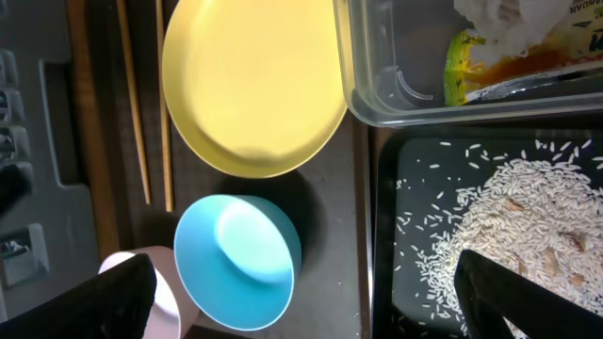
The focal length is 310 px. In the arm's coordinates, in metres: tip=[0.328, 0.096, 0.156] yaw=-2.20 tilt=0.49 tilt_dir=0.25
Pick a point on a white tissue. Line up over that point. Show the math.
White tissue: at (513, 23)
Spot straight below the gripper: (376, 189)
Offset right in the image: about 0.074 m
Offset up in the image: about 0.104 m
Image right, in the arm's axes = (cos(yaw), sin(yaw)) = (cos(-2.20), sin(-2.20)) = (-0.589, -0.808)
Image up, in the arm's axes = (-sin(yaw), cos(yaw)) = (0.808, -0.589)
Move = offset right * image right + offset up * image up = 0.074 * (-0.589, -0.808) + 0.104 * (0.808, -0.589) = (0.040, -0.121) m
Target = tip + move = (0.328, 0.096) + (0.040, -0.121) = (0.368, -0.025) m
Length of the move = sqrt(0.040^2 + (-0.121)^2) = 0.127 m
Lined up before moving (within 0.02 m)? 0.127 >= 0.02, so no
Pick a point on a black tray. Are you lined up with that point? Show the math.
Black tray: at (399, 310)
Spot straight below the gripper: (376, 189)
Offset right in the image: about 0.021 m
Offset up in the image: about -0.104 m
Image right, in the arm's axes = (cos(yaw), sin(yaw)) = (cos(-2.20), sin(-2.20)) = (-0.589, -0.808)
Image up, in the arm's axes = (-sin(yaw), cos(yaw)) = (0.808, -0.589)
Move = offset right * image right + offset up * image up = 0.021 * (-0.589, -0.808) + (-0.104) * (0.808, -0.589) = (-0.096, 0.044) m
Target = tip + move = (0.328, 0.096) + (-0.096, 0.044) = (0.232, 0.140) m
Length of the move = sqrt((-0.096)^2 + 0.044^2) = 0.106 m
Lined up (within 0.02 m)? 0.106 >= 0.02, so no
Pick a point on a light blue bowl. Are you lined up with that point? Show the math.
Light blue bowl: at (237, 248)
Spot straight below the gripper: (376, 189)
Offset right in the image: about -0.136 m
Offset up in the image: about -0.072 m
Image right, in the arm's axes = (cos(yaw), sin(yaw)) = (cos(-2.20), sin(-2.20)) = (-0.589, -0.808)
Image up, in the arm's axes = (-sin(yaw), cos(yaw)) = (0.808, -0.589)
Move = offset right * image right + offset up * image up = -0.136 * (-0.589, -0.808) + (-0.072) * (0.808, -0.589) = (0.022, 0.152) m
Target = tip + move = (0.328, 0.096) + (0.022, 0.152) = (0.350, 0.248) m
Length of the move = sqrt(0.022^2 + 0.152^2) = 0.154 m
Lined up (within 0.02 m)? 0.154 >= 0.02, so no
